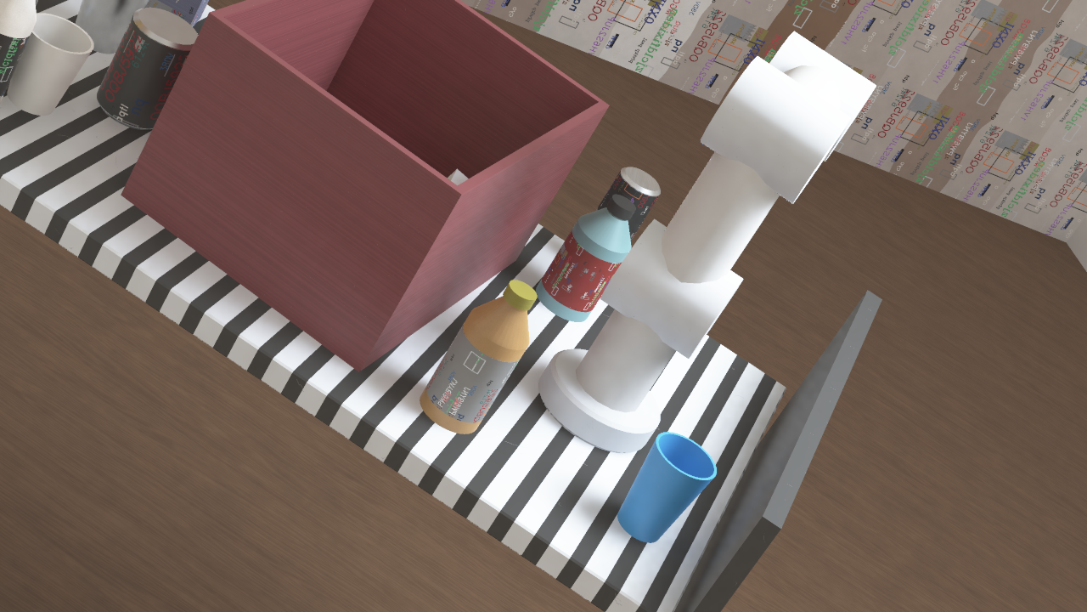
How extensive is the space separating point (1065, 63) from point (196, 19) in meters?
3.726

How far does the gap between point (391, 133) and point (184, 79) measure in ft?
1.360

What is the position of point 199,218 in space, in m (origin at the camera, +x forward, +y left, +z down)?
(2.047, 0.336, -0.086)

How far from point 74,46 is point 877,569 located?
2.279 metres

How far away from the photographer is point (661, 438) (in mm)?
2027

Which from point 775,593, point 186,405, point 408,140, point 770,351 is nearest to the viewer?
point 408,140

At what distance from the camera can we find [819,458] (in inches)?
165.68

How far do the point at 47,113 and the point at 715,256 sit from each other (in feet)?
2.273

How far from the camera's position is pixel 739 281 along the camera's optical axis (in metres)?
2.089

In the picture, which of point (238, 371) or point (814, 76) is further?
point (238, 371)

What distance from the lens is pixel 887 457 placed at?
436.3cm

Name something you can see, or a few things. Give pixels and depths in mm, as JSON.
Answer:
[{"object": "bottle", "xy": [480, 360], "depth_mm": 1988}]

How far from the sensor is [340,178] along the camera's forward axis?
197.5 centimetres

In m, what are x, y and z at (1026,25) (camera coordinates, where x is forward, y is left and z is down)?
(5.579, -1.288, -0.749)

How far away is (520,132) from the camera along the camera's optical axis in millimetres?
2324

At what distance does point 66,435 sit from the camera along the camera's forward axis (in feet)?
10.111

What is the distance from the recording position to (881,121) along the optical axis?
567.3cm

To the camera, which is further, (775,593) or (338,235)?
(775,593)
